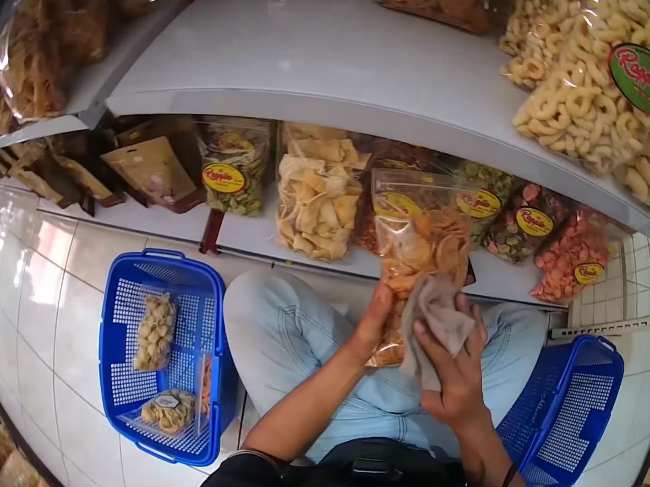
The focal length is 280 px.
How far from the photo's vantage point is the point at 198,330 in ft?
2.096

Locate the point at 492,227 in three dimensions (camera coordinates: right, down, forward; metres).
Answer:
(0.360, -0.036, 0.533)

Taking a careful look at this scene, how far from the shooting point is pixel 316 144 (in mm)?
468

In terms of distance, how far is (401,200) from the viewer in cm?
48.2

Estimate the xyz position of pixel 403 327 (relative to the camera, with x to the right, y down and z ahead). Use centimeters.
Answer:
(7.7, 8.4, 26.3)

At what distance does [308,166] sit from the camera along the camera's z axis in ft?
1.486

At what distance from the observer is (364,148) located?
48.9 cm

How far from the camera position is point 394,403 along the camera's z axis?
0.471m

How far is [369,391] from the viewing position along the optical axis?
1.515ft

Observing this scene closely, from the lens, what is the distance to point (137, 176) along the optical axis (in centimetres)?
49.4

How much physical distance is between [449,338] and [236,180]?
45.2cm

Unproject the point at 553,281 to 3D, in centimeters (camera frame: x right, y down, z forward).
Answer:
(51.8, 8.8, 48.3)

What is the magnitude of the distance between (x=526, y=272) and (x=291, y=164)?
0.595 m

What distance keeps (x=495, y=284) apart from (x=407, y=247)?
41.9cm

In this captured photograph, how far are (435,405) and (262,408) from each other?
0.936 feet

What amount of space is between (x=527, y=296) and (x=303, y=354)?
54.5cm

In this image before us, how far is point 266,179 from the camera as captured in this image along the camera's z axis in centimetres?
57.9
